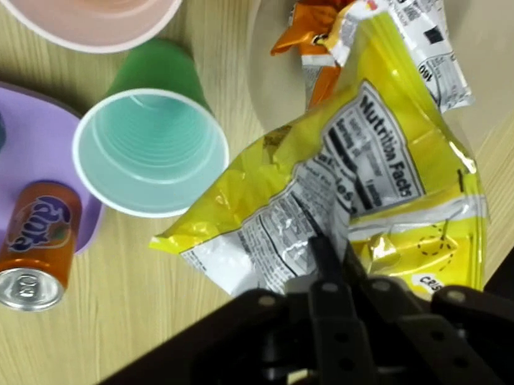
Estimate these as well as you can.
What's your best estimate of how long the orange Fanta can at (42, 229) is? 11.9 cm
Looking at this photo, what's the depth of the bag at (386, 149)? 14.9 cm
